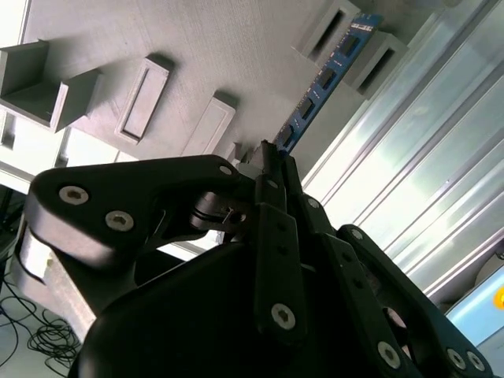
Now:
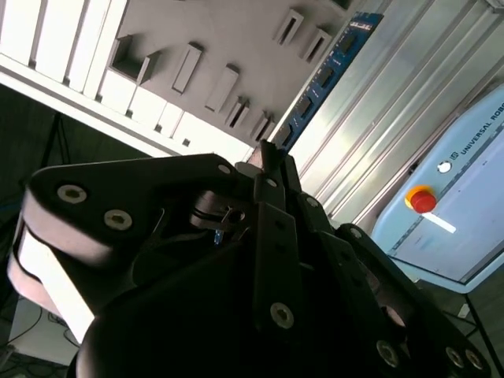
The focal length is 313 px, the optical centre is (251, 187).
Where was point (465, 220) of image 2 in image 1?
out of view
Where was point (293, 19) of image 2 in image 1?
[340, 13]
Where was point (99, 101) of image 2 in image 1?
[10, 145]
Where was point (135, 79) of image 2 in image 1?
[45, 121]
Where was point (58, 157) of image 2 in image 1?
hidden
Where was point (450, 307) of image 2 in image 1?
hidden
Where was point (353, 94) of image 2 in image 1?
[422, 140]
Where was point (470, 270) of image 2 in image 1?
out of view
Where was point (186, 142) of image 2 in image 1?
hidden
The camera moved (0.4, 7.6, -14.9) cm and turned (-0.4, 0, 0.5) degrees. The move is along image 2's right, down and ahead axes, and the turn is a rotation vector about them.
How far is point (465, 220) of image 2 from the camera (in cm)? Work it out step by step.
In image 1: out of view, so can't triangulate
Depth by eye ≈ 44.0 cm
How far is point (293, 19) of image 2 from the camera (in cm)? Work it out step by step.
In image 1: (340, 13)
Lens distortion: small
Corrected for the turn = (340, 13) rotated by (0.4, 0, -0.5) degrees = (339, 9)
Shift in x = 339 - 293 = 46 px
Pixels from centre = 339 - 251 = 88 px
Depth = (focal length * move right - pixels from centre * move ahead) / shift = (313 * 0.4 - 88 * (-14.9)) / 46 = (125.2 - (-1311.2)) / 46 = 1436.4 / 46 = 31.2 cm
